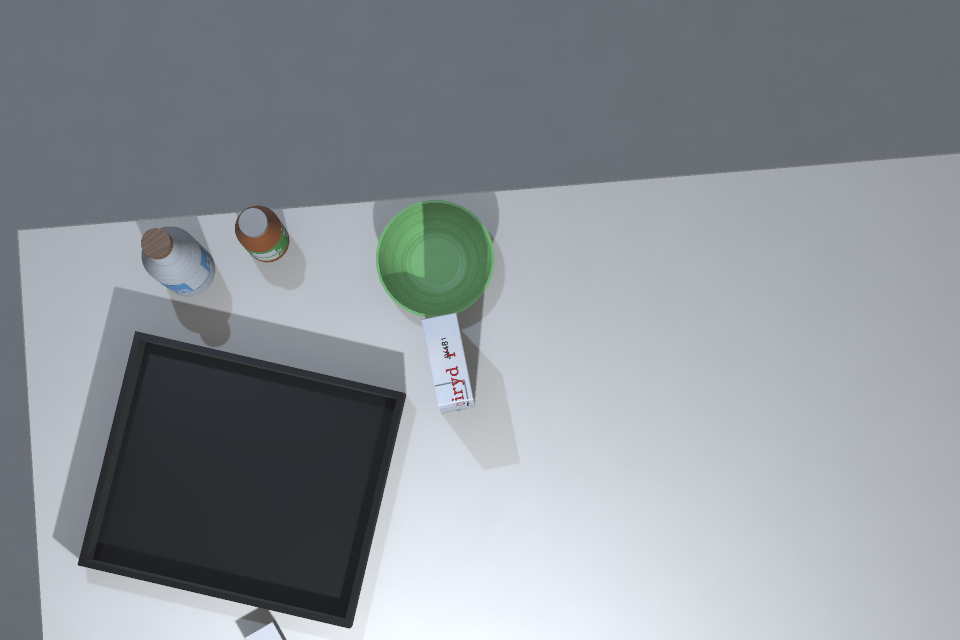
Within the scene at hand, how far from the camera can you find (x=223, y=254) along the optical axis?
229.4 cm

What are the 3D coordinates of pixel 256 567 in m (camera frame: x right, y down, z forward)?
(-0.246, 0.273, 2.258)

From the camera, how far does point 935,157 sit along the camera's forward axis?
230.3cm

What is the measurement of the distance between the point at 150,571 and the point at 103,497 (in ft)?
0.322

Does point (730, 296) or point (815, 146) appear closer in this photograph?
point (730, 296)

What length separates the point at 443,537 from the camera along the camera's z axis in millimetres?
2264

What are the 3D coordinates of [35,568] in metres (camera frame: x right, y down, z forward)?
(-0.685, 0.383, 3.156)

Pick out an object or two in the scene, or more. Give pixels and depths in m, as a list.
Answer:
- tray (242,479): 2.267 m
- bottle (177,260): 2.119 m

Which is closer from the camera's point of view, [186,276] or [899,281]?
[186,276]

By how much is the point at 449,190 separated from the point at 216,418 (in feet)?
3.337

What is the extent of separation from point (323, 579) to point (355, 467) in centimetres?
12.8

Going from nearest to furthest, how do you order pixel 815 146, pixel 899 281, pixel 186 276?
1. pixel 186 276
2. pixel 899 281
3. pixel 815 146

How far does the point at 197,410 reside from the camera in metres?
2.275

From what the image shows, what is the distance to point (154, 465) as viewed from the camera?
2269mm

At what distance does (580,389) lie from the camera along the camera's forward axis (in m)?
2.279

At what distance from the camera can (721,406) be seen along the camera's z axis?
7.469ft

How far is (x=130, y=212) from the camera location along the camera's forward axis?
10.525 feet

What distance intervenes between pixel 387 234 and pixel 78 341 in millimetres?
366
